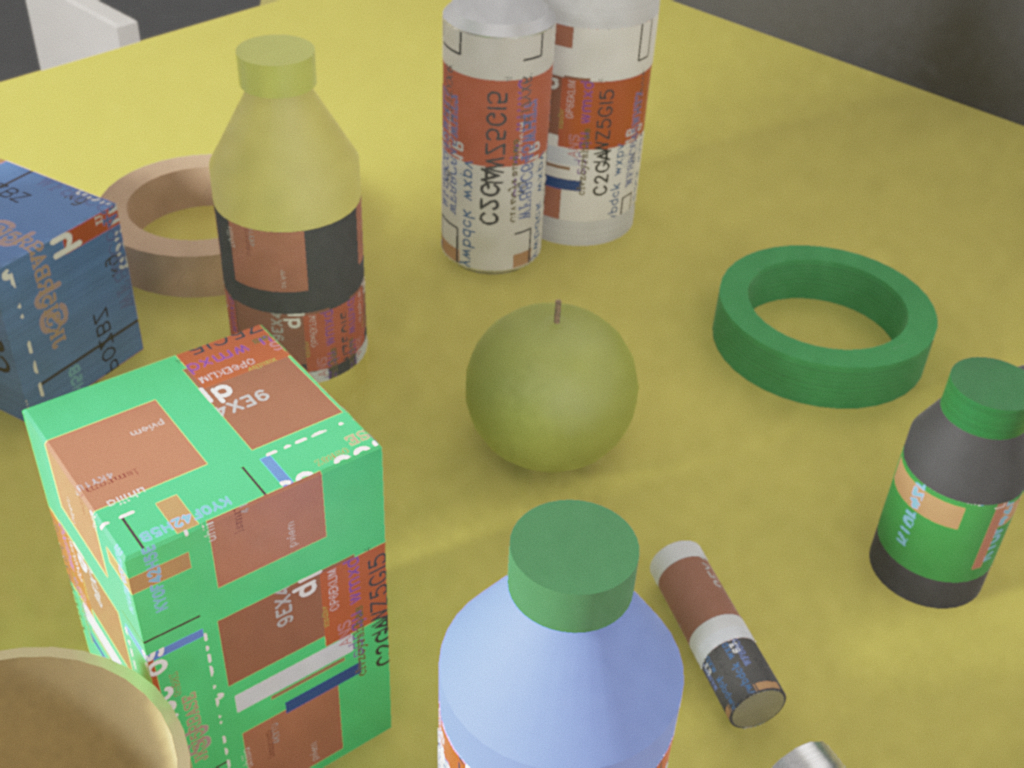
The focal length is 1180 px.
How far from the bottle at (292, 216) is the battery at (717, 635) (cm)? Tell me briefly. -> Roughly 22.5 cm in a straight line.
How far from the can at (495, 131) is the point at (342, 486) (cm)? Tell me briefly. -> Roughly 28.8 cm in a straight line.
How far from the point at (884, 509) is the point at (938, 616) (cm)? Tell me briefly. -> Roughly 4.4 cm in a straight line.
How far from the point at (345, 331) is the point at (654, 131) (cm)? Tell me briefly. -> Roughly 32.5 cm in a straight line.
